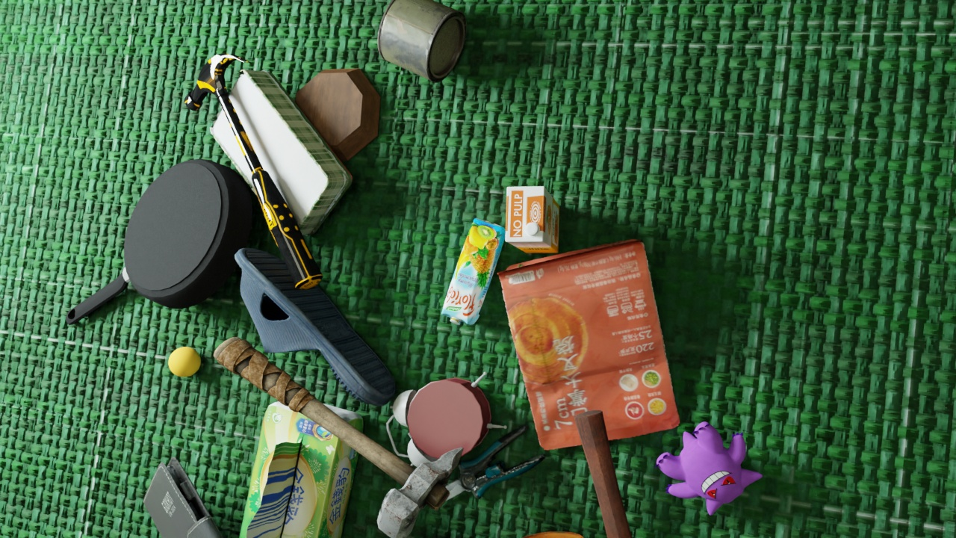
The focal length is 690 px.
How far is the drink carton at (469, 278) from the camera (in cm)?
82.7
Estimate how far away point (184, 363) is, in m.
0.900
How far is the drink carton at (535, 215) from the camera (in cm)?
77.0
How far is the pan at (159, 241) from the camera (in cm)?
92.7
